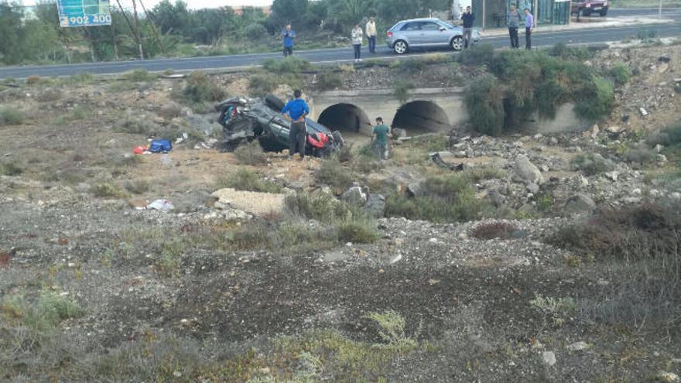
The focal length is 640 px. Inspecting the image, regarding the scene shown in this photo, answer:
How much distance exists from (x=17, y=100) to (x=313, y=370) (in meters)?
19.2

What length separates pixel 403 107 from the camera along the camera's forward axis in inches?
1040

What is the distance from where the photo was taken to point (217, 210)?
35.0ft

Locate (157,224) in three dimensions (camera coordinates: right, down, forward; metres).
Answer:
(-2.77, 0.50, 9.73)

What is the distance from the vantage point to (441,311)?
21.1ft

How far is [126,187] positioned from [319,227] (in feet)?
16.5

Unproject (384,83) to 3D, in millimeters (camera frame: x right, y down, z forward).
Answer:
(1575, -3903, 23188)

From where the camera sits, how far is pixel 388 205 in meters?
12.0

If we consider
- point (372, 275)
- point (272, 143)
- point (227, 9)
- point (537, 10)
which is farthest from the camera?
point (227, 9)

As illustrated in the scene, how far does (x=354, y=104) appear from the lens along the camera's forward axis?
915 inches

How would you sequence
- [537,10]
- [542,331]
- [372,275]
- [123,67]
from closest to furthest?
1. [542,331]
2. [372,275]
3. [123,67]
4. [537,10]

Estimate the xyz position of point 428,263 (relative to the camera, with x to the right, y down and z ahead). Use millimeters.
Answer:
(1037, 850, 7602)

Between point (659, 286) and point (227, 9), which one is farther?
point (227, 9)

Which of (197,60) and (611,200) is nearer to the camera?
(611,200)

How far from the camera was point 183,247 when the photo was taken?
27.5 ft

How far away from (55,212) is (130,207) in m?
1.18

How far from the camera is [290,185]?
13.3 m

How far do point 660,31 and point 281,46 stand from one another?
21.5m

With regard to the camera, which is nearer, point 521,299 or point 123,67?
point 521,299

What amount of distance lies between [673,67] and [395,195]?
14663 mm

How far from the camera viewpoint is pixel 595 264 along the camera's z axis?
7.31m

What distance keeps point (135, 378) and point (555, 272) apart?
14.8 ft

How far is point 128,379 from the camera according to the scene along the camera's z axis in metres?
5.38
